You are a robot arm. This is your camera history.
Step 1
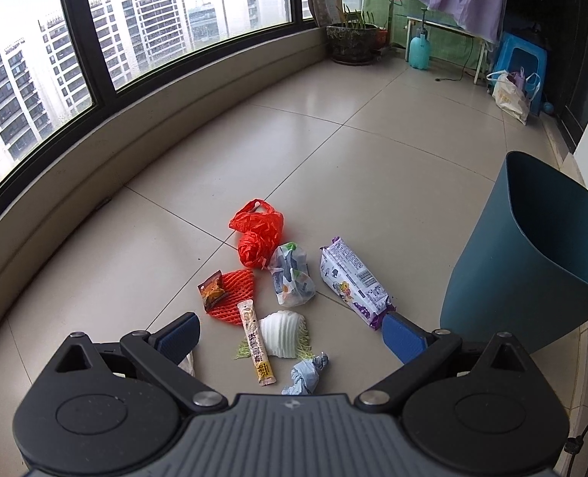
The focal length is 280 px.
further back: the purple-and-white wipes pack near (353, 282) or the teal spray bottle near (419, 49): The teal spray bottle.
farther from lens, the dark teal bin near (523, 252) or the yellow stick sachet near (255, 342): The yellow stick sachet.
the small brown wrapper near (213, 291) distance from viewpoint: 497 millimetres.
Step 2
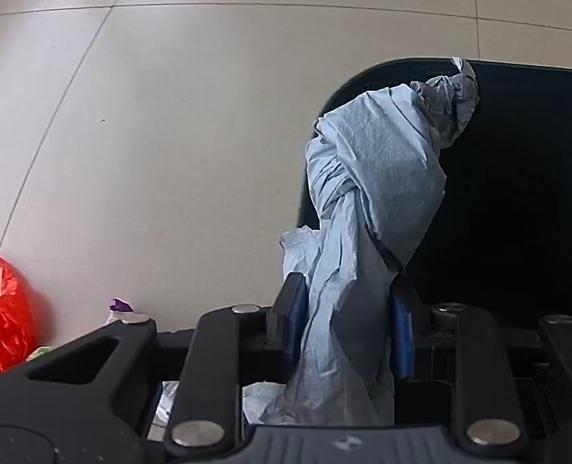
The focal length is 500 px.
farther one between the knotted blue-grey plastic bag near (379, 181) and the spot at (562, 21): The spot at (562, 21).
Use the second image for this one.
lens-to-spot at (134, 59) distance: 689 millimetres.
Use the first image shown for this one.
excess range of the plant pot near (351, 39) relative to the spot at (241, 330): 755 millimetres.
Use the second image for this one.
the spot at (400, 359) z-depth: 107 millimetres.
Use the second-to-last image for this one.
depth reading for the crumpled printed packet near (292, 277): 490 millimetres.
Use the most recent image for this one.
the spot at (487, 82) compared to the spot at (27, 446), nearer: The spot at (27, 446).
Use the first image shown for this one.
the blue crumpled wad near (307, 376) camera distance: 397 millimetres.
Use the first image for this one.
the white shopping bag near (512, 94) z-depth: 949 millimetres.
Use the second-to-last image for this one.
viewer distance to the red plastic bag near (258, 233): 578 millimetres.
